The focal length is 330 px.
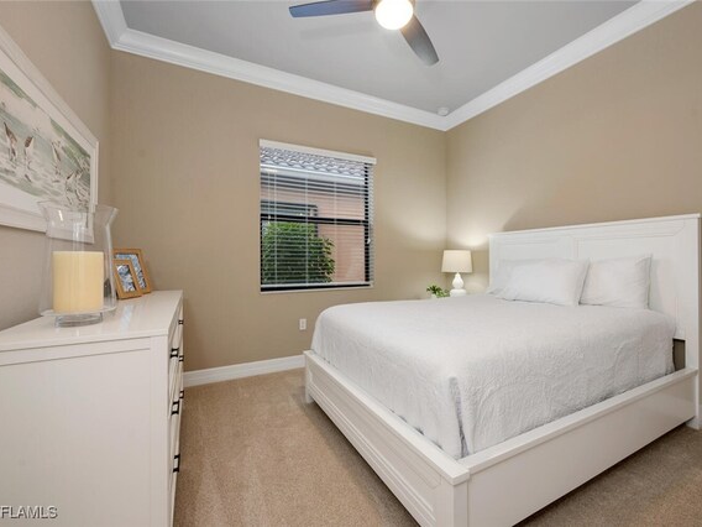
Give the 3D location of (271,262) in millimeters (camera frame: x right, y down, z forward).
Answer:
(-760, -6, 3216)

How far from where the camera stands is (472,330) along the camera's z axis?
1.50m

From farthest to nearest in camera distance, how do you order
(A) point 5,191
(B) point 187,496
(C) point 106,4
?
(C) point 106,4 > (B) point 187,496 > (A) point 5,191

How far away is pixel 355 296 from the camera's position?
3.55 metres

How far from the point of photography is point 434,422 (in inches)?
46.9

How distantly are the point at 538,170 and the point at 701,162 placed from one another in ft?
3.77

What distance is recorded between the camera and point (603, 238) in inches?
94.7

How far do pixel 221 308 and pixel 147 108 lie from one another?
1743mm

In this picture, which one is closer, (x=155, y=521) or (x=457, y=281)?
(x=155, y=521)

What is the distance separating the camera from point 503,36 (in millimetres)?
2557

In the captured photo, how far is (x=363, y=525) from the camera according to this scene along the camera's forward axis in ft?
4.37

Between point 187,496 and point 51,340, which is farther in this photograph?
point 187,496

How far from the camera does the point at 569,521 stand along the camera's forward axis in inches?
50.5

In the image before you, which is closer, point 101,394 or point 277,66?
point 101,394

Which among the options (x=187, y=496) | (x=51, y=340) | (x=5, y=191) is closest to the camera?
(x=51, y=340)

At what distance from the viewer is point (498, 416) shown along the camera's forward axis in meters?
1.19

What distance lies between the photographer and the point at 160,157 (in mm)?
2766

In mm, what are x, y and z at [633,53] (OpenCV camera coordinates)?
(2087, -1545, 2313)

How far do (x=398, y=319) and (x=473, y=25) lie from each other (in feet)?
7.57

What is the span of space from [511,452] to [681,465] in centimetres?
126

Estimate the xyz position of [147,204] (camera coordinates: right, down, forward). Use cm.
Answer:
(-163, -47, 273)

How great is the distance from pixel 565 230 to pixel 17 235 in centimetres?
333

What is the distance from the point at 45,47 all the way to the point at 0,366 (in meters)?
1.39
